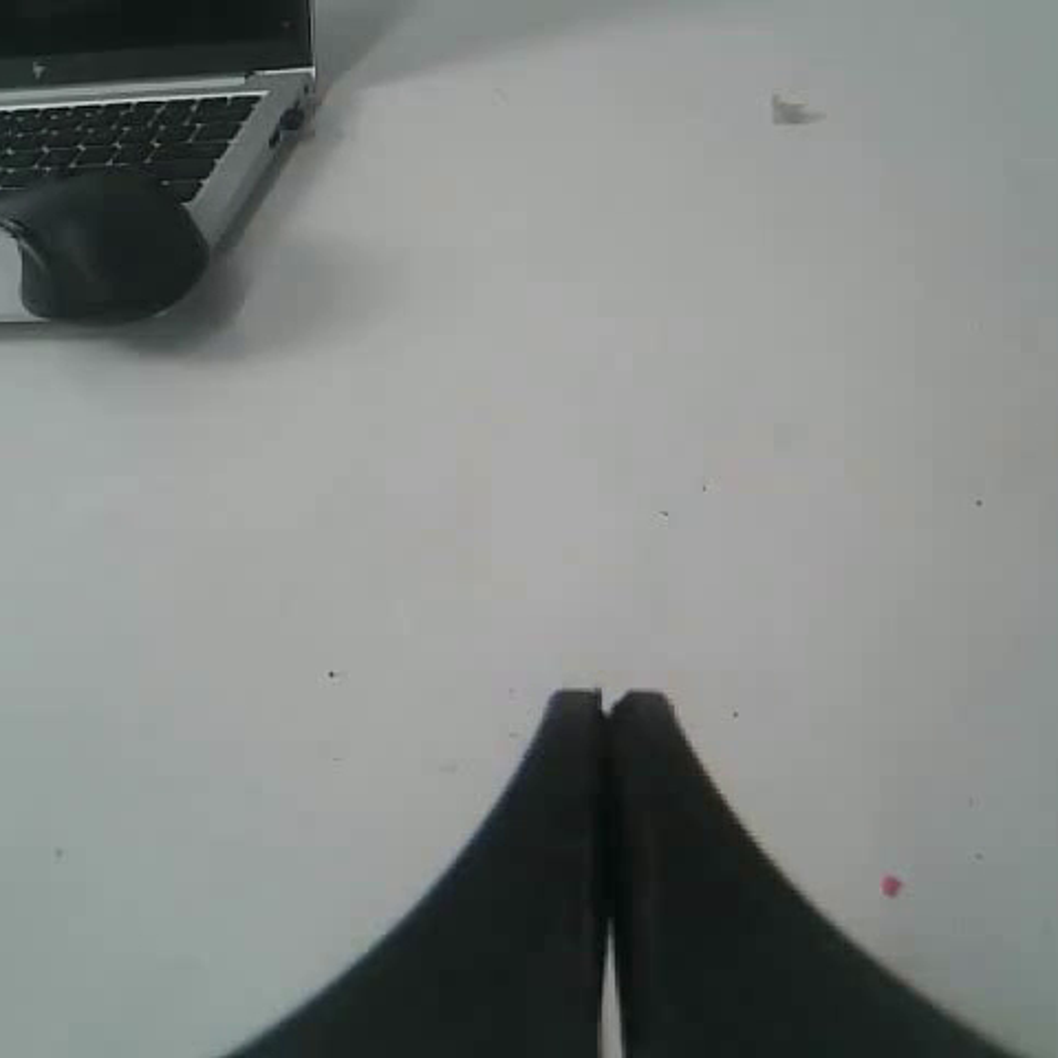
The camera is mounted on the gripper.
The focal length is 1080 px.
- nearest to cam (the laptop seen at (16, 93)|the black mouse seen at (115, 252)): the black mouse
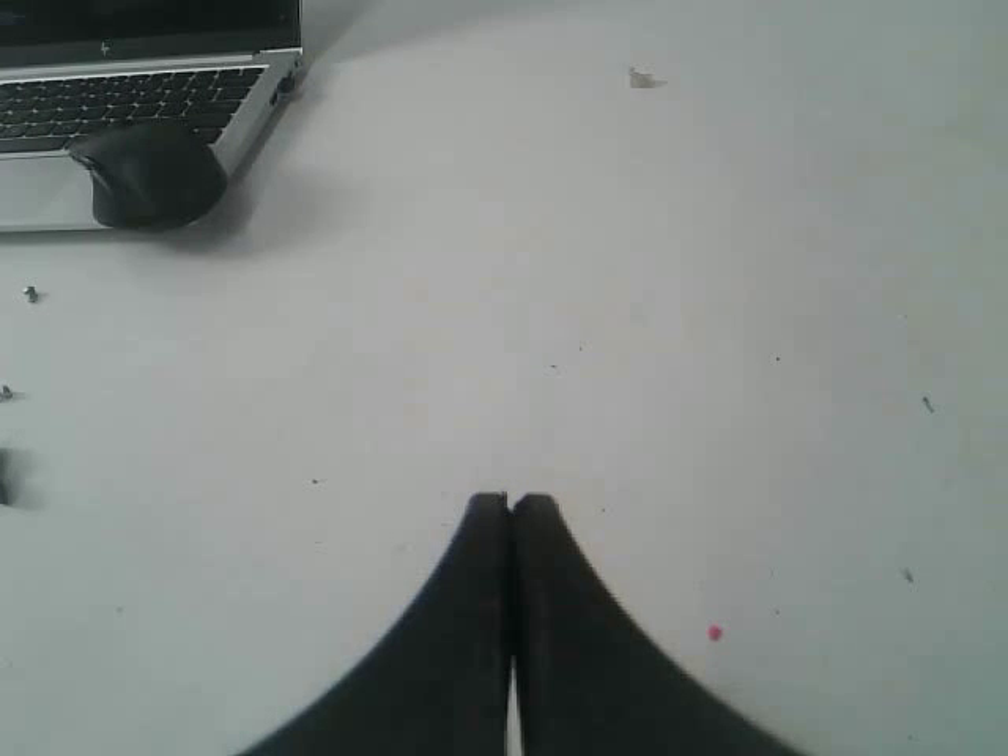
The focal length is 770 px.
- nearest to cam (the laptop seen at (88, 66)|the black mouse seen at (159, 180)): the black mouse
